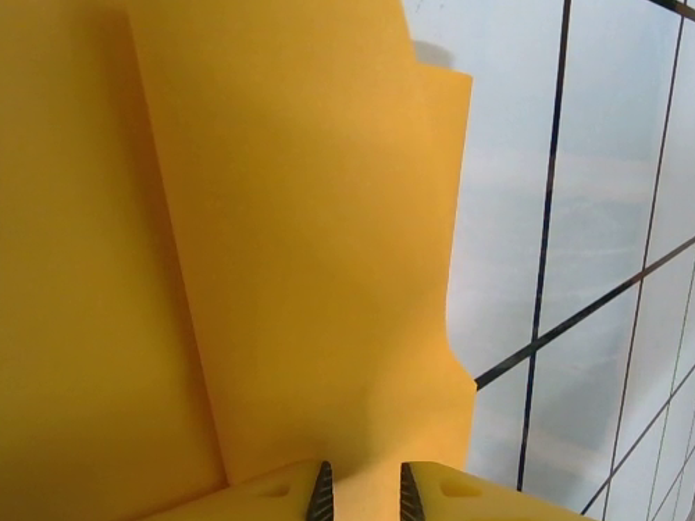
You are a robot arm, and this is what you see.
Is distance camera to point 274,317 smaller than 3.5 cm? no
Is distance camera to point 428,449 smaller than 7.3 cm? no
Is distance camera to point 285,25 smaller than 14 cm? yes
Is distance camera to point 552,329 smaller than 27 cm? yes
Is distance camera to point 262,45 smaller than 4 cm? no
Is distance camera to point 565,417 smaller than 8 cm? no
